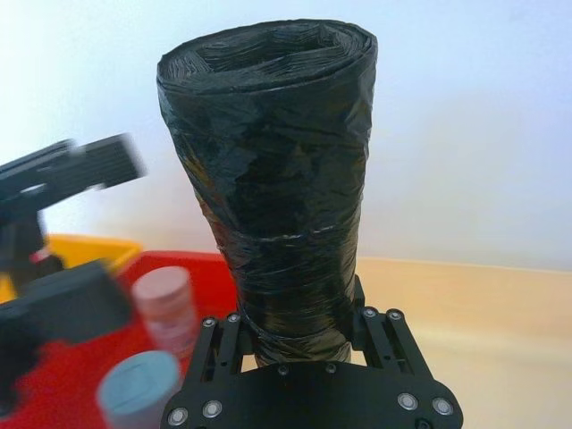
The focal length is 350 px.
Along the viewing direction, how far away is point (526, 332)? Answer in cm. Roughly 31.1 cm.
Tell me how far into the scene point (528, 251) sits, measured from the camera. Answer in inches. Somewhere near 13.7 in.
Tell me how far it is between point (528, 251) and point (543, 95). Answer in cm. About 15.1 cm apart.
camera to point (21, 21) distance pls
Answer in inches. It's about 15.5 in away.
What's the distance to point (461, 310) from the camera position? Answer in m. Estimated at 0.323 m.
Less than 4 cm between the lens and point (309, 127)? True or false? false
